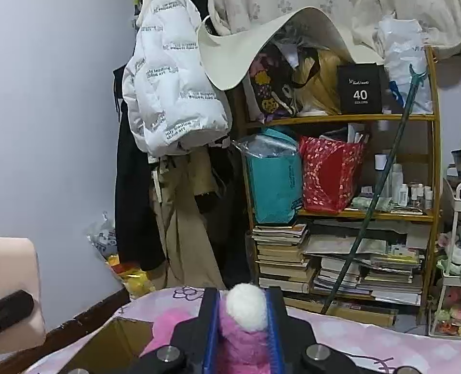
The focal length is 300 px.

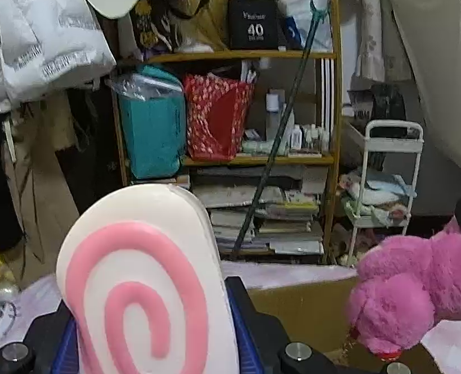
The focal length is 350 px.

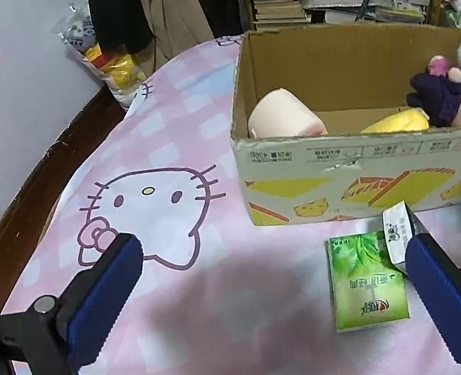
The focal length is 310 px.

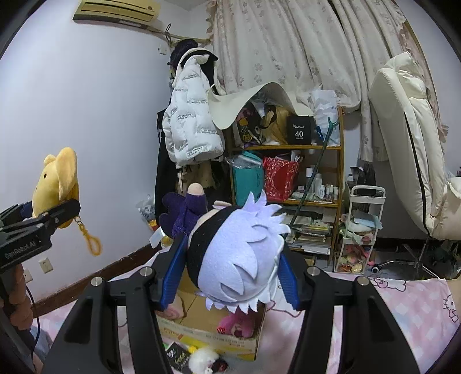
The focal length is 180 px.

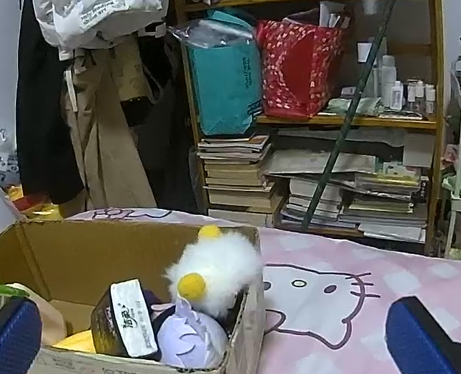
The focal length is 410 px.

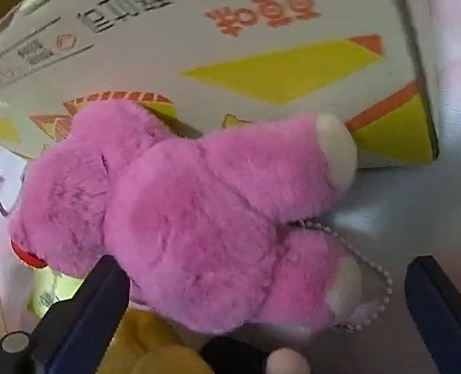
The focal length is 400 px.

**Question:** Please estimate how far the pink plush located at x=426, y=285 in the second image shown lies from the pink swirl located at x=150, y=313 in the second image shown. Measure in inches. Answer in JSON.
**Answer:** {"value_in": 5.1}

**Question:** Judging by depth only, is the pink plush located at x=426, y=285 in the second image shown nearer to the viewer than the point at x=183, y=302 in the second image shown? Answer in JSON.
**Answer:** {"value": false}

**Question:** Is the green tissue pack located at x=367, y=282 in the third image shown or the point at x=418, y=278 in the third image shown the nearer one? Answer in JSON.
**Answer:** {"value": "point at x=418, y=278 in the third image shown"}

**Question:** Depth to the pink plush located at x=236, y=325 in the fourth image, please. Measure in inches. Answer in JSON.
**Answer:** {"value_in": 9.5}

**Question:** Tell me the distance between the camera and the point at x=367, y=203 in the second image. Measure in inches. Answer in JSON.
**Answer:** {"value_in": 38.0}

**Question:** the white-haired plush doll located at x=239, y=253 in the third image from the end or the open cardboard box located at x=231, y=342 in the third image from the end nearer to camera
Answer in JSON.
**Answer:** {"value": "white-haired plush doll"}

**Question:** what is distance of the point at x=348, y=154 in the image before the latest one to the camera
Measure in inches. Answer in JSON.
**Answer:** {"value_in": 43.2}

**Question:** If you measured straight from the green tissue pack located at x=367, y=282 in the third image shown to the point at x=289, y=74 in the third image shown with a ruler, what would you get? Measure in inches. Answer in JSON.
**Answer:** {"value_in": 8.2}

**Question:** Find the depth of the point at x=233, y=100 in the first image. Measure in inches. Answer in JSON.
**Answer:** {"value_in": 39.8}

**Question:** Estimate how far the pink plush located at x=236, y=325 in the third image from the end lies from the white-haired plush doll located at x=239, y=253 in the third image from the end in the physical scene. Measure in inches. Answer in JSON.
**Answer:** {"value_in": 9.8}

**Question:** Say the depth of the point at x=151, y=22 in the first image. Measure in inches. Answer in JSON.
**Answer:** {"value_in": 35.2}

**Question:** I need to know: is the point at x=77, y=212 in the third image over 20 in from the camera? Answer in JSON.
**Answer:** {"value": false}

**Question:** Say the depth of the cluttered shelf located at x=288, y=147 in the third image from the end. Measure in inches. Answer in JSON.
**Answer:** {"value_in": 36.4}

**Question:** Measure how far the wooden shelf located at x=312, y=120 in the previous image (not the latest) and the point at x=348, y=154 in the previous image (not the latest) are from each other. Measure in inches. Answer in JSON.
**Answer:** {"value_in": 6.0}

